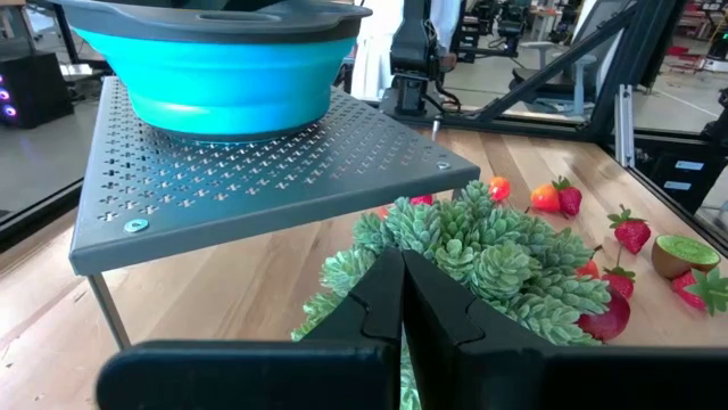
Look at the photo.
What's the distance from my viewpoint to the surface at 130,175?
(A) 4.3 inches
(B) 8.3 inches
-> (B)
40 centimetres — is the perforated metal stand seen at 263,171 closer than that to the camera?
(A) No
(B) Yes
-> (B)
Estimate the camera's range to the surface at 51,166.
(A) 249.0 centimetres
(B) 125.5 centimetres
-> (A)
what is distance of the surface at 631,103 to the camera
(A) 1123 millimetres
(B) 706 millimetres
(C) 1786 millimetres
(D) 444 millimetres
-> (B)
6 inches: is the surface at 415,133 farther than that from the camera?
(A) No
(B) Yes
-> (B)
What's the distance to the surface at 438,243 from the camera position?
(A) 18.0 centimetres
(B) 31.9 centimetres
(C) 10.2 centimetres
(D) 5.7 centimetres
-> (A)
